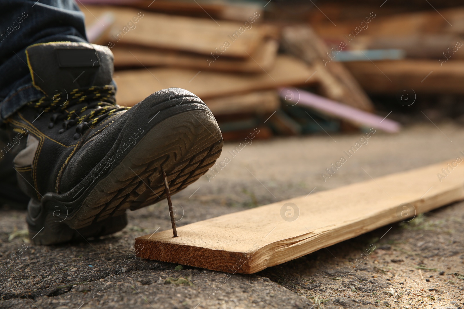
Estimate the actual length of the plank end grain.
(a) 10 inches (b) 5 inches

b

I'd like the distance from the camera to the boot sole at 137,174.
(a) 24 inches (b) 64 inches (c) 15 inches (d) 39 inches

a

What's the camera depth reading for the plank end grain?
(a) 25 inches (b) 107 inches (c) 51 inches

a

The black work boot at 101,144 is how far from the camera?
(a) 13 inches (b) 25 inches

b

